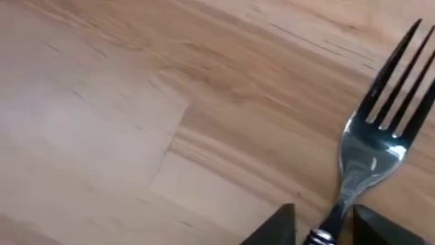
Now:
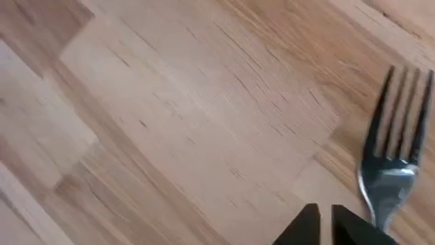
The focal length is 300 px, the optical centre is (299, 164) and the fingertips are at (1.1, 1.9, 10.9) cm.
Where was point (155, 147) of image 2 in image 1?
out of view
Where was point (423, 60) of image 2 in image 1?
[254, 14]
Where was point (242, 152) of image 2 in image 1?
[89, 166]
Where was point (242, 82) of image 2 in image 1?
[72, 89]
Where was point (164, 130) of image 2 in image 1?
out of view
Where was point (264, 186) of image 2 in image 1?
[123, 195]
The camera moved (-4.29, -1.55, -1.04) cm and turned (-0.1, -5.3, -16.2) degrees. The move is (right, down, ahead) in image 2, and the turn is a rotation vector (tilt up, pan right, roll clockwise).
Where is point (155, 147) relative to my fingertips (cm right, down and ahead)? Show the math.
Match in image 1: out of view, so can't triangulate
Depth by eye ~ 14.2 cm
Right of the camera = (x - centre x) * depth / focal length = (155 - 299) * 14.2 / 300 = -6.8 cm
Down from the camera = (y - centre y) * depth / focal length = (147 - 164) * 14.2 / 300 = -0.8 cm
From the fingertips = (right, down, depth) - fingertips = (-6.8, -0.8, 14.2) - (1.1, 1.9, 10.9) = (-7.9, -2.7, 3.3) cm
Between the fingers? no
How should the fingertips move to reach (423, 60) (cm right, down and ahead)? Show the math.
Match in image 1: (254, 14)
Lens distortion: small
With the camera's turn undone = (254, 14) rotated by (0.1, 5.3, 16.2) degrees = (325, 11)
Shift in x = 325 - 423 = -98 px
Pixels from centre = 325 - 299 = 26 px
Depth = (focal length * move right - pixels from centre * move ahead) / shift = (300 * (-4.29) - 26 * (-1.04)) / (-98) = (-1287 - (-27.04)) / (-98) = -1259.96 / (-98) = 12.9 cm
Right of the camera = (x - centre x) * depth / focal length = (423 - 299) * 12.9 / 300 = 5.3 cm
Down from the camera = (y - centre y) * depth / focal length = (60 - 164) * 12.9 / 300 = -4.5 cm
From the fingertips = (right, down, depth) - fingertips = (5.3, -4.5, 12.9) - (1.1, 1.9, 10.9) = (4.2, -6.4, 2.0) cm
Between the fingers? no
